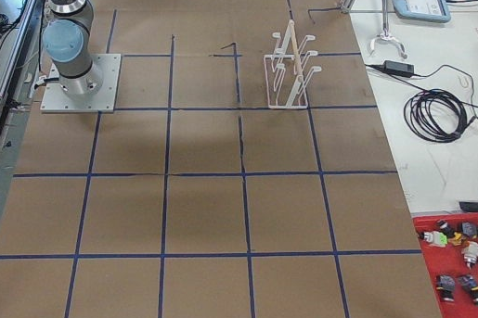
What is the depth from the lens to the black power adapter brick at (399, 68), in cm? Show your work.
Edges: (384, 66), (414, 70)
Actual size ~ 11.5 cm
Size in the image = sqrt((414 - 384)**2 + (70 - 66)**2) = 30 px
Focal length ~ 340 px
Depth = focal length * actual size / size in the image = 340 * 11.5 / 30 = 130.3 cm
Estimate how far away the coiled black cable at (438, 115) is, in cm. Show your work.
Edges: (404, 115), (472, 115)
Actual size ~ 23.3 cm
Size in the image = 472 - 404 = 68 px
Depth = focal length * actual size / size in the image = 340 * 23.3 / 68 = 116.5 cm
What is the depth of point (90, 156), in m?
1.10
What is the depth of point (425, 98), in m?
1.27
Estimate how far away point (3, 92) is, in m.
2.04
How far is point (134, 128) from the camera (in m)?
1.15
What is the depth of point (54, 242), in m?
0.96
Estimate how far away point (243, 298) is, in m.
0.89
